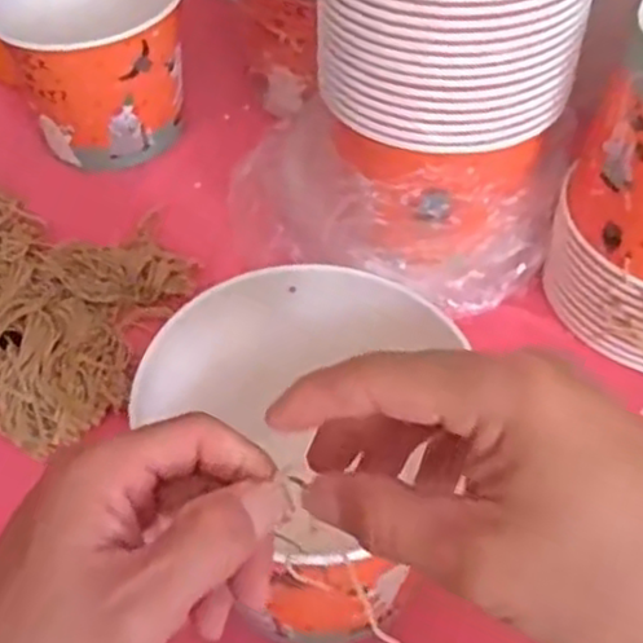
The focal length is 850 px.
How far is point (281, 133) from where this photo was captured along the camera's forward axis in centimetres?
68.1

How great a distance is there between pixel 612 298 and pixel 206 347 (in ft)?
0.853

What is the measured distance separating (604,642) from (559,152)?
415 mm

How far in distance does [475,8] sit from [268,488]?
13.18 inches

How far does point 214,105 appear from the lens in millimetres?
777

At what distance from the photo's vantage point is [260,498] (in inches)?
11.71

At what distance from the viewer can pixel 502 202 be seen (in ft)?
1.841

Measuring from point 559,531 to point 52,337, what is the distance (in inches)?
15.68

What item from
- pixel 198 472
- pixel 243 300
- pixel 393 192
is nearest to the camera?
pixel 198 472

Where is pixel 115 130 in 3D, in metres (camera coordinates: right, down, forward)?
(-0.174, -0.161, 0.695)

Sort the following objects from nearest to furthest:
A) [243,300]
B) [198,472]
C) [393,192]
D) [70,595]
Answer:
[70,595] < [198,472] < [243,300] < [393,192]

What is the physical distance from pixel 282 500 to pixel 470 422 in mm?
78

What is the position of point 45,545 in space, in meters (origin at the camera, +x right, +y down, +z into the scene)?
(-0.088, 0.071, 0.272)

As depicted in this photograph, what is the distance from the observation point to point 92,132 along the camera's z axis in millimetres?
692

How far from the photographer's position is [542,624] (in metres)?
0.258

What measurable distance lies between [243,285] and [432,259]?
20.0 cm

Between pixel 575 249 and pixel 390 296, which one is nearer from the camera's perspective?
pixel 390 296

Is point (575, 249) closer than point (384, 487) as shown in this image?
No

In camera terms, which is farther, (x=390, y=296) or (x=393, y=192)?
(x=393, y=192)

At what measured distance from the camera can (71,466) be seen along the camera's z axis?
0.952ft

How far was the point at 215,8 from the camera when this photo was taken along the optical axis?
0.747 m

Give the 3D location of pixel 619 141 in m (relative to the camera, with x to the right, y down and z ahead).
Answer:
(0.172, -0.106, 0.513)

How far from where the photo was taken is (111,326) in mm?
598
